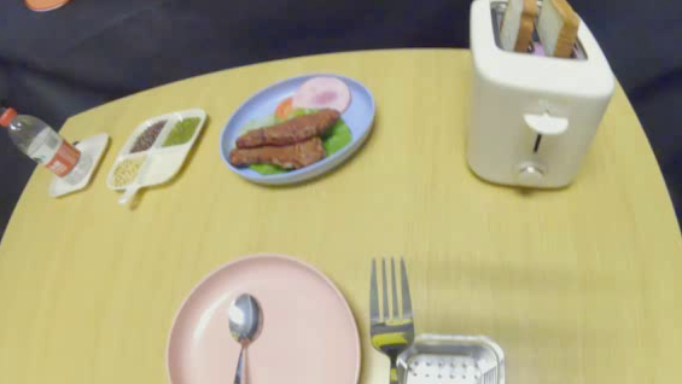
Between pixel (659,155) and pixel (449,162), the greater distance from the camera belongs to pixel (659,155).
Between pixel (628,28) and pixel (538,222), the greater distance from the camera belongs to pixel (628,28).
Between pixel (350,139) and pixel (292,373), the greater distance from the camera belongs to pixel (350,139).
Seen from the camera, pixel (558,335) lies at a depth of 0.287 m.
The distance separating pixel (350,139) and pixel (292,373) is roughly 0.316 m.
